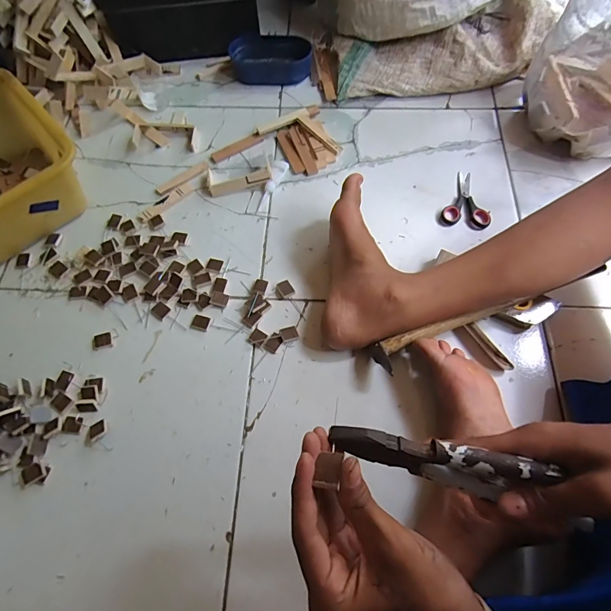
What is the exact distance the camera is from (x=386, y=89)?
0.715m

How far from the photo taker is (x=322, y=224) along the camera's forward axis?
61.9cm

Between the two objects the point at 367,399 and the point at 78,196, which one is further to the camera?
the point at 78,196

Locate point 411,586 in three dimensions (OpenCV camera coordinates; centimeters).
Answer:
(6.3, 16.7, 23.2)

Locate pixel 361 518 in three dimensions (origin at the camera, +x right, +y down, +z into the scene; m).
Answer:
(0.036, 0.135, 0.247)

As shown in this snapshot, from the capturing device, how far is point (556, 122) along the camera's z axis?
0.602 m

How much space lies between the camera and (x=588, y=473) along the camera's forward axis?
0.807 feet

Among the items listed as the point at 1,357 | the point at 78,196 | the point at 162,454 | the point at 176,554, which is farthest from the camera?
the point at 78,196

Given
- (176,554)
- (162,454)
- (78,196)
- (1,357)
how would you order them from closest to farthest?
(176,554) → (162,454) → (1,357) → (78,196)

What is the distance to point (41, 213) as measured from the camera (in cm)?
56.9

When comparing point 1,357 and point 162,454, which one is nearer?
point 162,454

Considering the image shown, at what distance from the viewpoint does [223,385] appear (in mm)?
517

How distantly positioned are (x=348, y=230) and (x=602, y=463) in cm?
36.5

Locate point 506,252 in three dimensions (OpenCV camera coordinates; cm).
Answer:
(24.6, -6.5, 47.8)

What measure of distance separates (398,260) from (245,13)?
53.3cm

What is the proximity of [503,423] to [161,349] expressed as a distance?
0.443 metres

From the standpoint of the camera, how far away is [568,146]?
2.089 ft

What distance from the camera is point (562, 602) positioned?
331 mm

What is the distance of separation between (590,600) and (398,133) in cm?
66.4

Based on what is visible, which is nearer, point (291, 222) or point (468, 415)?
point (468, 415)

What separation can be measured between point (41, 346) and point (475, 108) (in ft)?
2.666

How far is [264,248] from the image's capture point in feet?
1.994
